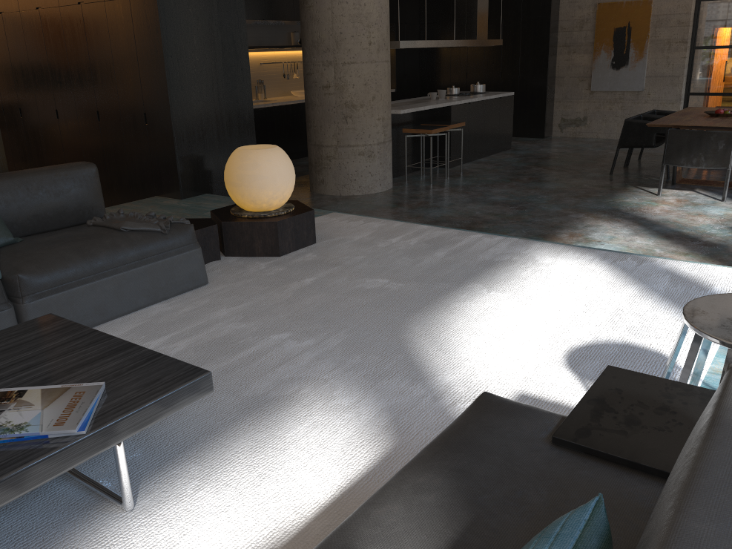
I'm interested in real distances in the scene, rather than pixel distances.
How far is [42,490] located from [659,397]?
1741mm

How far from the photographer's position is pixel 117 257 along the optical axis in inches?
126

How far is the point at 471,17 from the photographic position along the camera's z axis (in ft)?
33.6

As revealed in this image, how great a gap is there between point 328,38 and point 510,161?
12.6 ft

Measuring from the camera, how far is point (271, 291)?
354 centimetres

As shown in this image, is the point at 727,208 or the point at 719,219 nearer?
the point at 719,219

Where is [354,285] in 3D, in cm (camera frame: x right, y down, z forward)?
(-6, 6, 358)

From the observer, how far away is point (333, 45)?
7542mm

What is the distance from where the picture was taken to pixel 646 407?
1571mm

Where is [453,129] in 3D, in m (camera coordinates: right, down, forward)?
(1.22, -2.02, 9.17)

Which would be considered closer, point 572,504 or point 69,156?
point 572,504

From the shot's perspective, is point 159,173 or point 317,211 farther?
point 159,173

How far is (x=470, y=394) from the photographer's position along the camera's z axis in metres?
2.43

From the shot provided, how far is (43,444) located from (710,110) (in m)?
9.62

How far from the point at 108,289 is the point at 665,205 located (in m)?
5.97

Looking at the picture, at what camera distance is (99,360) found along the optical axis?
81.5 inches

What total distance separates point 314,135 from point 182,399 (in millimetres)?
6493

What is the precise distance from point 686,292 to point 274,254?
2.35m

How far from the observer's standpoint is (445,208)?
725 cm

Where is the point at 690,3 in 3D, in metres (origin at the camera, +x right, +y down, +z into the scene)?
(5.34, -4.46, 10.82)

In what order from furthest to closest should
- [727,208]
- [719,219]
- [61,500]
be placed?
1. [727,208]
2. [719,219]
3. [61,500]

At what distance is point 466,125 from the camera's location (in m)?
9.85

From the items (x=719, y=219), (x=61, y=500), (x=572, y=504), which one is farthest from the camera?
(x=719, y=219)
